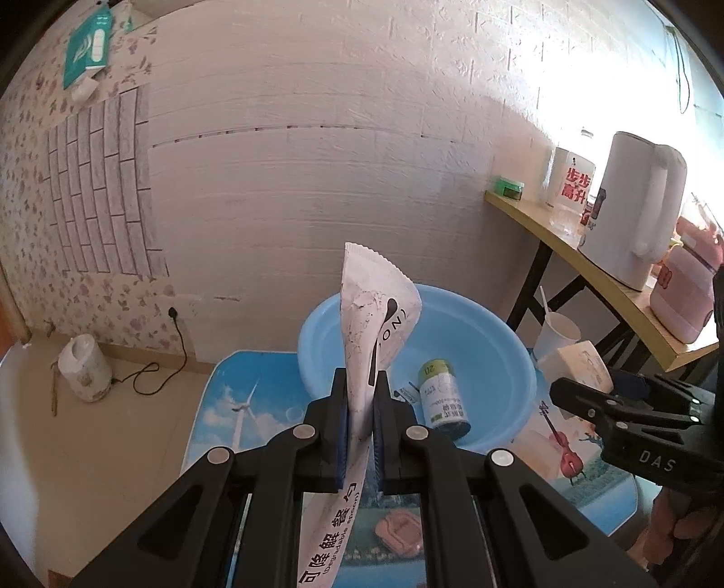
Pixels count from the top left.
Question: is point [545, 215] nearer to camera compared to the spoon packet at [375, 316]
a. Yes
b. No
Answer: b

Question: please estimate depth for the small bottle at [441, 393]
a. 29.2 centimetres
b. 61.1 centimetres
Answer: a

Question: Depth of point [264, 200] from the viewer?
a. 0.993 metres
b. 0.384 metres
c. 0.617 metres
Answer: c

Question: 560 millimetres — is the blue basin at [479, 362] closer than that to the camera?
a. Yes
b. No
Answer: a

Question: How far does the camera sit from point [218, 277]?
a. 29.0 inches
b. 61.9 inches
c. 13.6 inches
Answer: a

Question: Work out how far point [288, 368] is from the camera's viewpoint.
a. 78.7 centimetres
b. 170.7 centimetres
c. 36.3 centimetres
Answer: c

